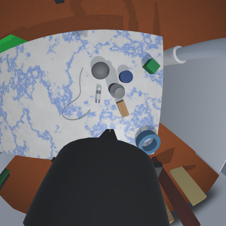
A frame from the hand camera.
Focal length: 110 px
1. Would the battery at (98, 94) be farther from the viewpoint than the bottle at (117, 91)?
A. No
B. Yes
B
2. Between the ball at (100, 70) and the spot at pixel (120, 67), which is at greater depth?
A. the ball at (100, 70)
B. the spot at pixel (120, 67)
B
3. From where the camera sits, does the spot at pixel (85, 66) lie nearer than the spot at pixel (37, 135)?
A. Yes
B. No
A
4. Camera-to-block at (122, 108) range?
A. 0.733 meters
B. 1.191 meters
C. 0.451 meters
C
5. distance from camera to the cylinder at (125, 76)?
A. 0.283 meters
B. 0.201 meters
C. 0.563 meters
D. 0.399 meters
D
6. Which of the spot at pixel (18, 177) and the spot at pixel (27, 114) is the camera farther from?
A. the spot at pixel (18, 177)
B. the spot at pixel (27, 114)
A
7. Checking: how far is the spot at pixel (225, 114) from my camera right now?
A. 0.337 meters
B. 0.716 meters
A
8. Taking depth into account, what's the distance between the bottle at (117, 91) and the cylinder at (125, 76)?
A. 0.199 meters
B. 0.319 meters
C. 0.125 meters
C
